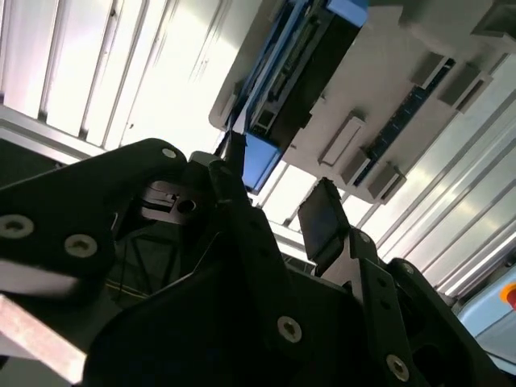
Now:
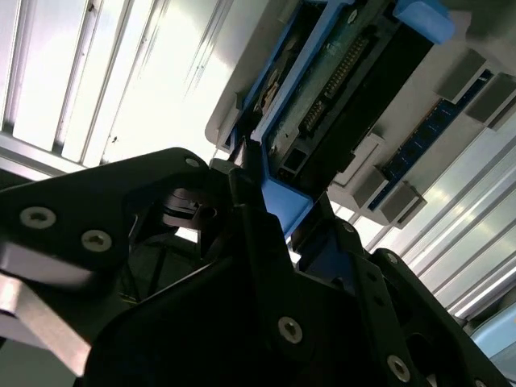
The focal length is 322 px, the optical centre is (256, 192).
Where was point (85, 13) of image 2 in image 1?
[108, 17]
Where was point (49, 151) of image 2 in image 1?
[76, 136]
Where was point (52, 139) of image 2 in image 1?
[78, 127]
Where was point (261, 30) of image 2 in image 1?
[255, 29]
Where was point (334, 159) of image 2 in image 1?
[297, 115]
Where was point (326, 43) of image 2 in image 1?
[292, 31]
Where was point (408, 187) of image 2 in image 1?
[391, 167]
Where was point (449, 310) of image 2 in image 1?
[440, 290]
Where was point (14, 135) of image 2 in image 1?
[47, 123]
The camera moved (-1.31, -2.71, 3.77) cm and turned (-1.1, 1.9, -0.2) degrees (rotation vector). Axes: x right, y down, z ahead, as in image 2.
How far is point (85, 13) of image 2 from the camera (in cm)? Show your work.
Same point in image 1: (108, 17)
Lens distortion: small
Without the rotation = (108, 17) rotated by (1.1, -1.9, 0.2) degrees = (94, 5)
Disparity in x = 94 - 85 = 9 px, too small to triangulate
Estimated depth: about 22.1 cm
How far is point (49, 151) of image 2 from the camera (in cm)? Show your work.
Same point in image 1: (76, 136)
Lens distortion: small
Without the rotation = (76, 136) rotated by (1.1, -1.9, 0.2) degrees = (61, 128)
Disparity in y = 128 - 151 = -23 px
Pixels from centre = 128 - 192 = -64 px
Depth = (focal length * move down - pixels from centre * move ahead) / disparity = (322 * (-2.71) - (-64) * 3.77) / (-23) = (-872.62 - (-241.28)) / (-23) = -631.34 / (-23) = 27.4 cm
